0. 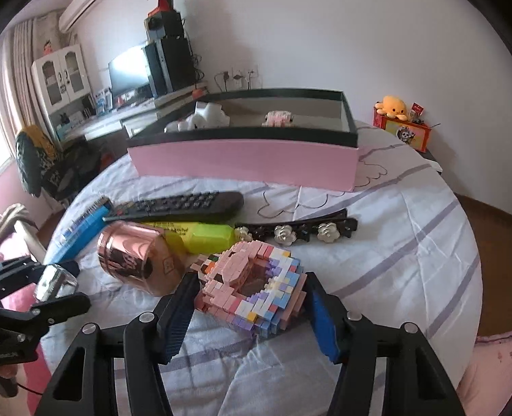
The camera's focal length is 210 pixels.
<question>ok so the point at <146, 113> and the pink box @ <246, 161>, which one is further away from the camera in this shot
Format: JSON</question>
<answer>{"estimate": "point at <146, 113>"}</answer>
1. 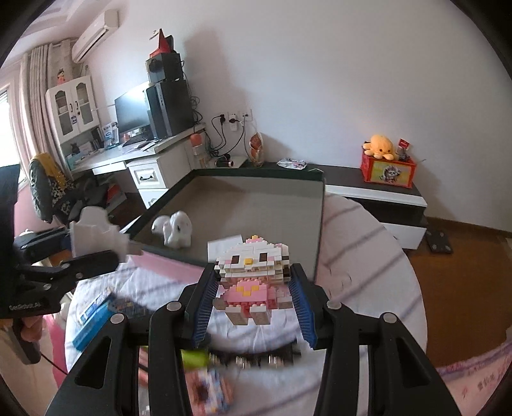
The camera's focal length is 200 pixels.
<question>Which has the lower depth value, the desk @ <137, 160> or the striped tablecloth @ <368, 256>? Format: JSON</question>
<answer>{"estimate": "striped tablecloth"}</answer>
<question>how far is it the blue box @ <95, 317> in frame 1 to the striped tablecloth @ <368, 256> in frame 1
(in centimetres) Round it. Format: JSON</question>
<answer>{"estimate_cm": 39}</answer>
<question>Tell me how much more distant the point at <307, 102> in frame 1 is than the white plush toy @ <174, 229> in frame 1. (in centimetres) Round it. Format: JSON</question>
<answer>{"estimate_cm": 75}</answer>
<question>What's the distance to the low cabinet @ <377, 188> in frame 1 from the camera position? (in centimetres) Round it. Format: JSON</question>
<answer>{"estimate_cm": 92}</answer>
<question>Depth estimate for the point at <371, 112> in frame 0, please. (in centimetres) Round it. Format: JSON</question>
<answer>{"estimate_cm": 105}</answer>
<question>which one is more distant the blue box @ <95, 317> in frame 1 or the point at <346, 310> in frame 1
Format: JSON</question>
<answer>{"estimate": "blue box @ <95, 317> in frame 1"}</answer>
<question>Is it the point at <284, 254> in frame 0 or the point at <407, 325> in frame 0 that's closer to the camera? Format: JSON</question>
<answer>{"estimate": "point at <407, 325> in frame 0"}</answer>
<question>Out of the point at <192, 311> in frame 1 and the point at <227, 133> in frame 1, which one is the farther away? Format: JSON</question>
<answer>{"estimate": "point at <227, 133> in frame 1"}</answer>
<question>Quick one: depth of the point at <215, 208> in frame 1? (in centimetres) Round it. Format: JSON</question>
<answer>{"estimate_cm": 37}</answer>
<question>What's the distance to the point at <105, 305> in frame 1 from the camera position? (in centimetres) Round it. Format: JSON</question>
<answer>{"estimate_cm": 20}</answer>
